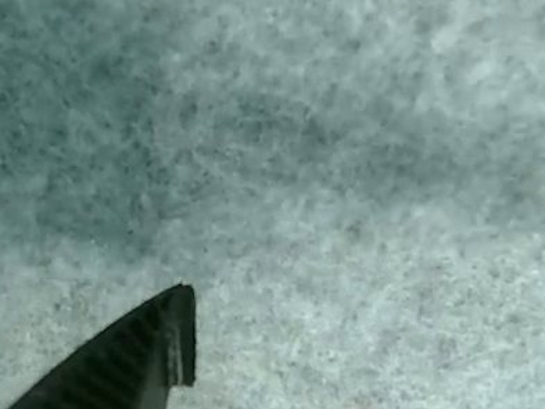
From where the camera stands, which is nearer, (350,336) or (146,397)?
(146,397)

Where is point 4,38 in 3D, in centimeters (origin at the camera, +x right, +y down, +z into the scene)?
(-5.1, -3.2, 11.6)

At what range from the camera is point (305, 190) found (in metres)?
0.128

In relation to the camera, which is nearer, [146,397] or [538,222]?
[146,397]

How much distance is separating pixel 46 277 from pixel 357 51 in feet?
0.261

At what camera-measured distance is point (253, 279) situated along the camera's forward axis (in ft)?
0.440

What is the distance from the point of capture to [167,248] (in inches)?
5.16

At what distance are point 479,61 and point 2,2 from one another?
0.091 metres

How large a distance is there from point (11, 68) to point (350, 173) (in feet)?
0.228

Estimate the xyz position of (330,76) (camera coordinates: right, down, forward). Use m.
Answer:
(0.011, -0.025, 0.121)

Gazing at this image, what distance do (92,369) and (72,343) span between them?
0.133 feet

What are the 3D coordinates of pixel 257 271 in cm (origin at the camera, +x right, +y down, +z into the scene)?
(-0.3, 1.4, 13.4)

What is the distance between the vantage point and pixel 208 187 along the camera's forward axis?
12.7 centimetres

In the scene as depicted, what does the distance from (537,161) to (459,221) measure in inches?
0.76

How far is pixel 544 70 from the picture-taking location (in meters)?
0.124

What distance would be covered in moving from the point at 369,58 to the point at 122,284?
6.9cm

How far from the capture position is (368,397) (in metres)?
0.145

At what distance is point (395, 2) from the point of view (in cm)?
11.8

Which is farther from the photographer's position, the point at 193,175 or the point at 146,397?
the point at 193,175

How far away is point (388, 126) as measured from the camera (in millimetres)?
125

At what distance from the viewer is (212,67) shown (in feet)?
0.392
